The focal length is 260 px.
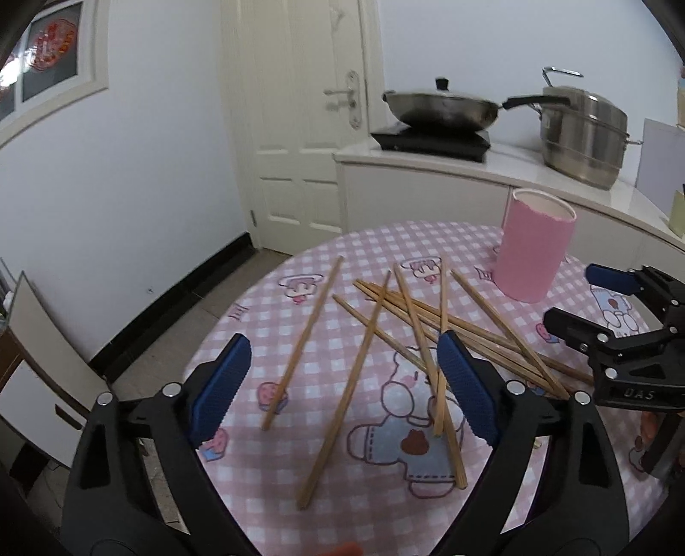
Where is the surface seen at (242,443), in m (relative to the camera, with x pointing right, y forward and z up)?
(-0.077, 0.156, -0.136)

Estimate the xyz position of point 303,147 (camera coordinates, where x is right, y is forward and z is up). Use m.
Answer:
(-0.201, 1.188, 0.565)

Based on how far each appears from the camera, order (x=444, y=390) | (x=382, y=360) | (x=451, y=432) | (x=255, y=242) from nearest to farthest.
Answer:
(x=451, y=432)
(x=444, y=390)
(x=382, y=360)
(x=255, y=242)

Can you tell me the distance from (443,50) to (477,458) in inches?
42.48

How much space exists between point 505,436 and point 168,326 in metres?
1.550

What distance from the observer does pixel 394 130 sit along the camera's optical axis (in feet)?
1.907

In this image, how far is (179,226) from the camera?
126.4cm

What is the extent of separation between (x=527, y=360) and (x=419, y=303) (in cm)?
12.8

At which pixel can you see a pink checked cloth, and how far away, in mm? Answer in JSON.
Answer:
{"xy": [299, 470], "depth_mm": 141}

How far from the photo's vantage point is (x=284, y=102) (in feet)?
3.546

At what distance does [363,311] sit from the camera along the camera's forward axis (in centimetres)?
27.0

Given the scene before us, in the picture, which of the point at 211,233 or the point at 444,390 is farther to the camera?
the point at 211,233

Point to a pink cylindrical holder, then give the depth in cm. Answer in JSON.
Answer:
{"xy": [533, 245], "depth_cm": 21.7}

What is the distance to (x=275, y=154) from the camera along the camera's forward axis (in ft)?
4.214

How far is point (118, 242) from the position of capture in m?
0.945

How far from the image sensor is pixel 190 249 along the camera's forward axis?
4.480ft

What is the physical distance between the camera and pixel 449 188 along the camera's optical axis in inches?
19.88

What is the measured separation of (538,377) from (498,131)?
90.6 centimetres

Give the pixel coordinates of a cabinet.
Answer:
[38,385]

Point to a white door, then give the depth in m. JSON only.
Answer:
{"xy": [308, 128], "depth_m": 1.115}

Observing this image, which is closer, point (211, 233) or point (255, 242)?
point (211, 233)
